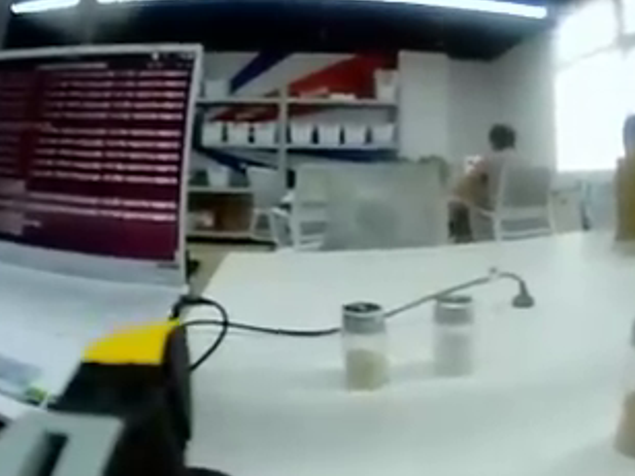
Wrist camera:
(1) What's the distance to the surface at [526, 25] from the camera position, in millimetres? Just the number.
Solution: 4142
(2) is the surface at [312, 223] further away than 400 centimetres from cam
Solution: No
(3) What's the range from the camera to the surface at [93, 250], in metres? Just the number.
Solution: 0.400
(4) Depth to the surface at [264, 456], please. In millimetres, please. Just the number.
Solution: 334
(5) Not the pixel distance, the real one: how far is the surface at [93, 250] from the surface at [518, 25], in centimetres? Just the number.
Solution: 525.0
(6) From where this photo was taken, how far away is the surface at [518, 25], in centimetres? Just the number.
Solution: 422.9
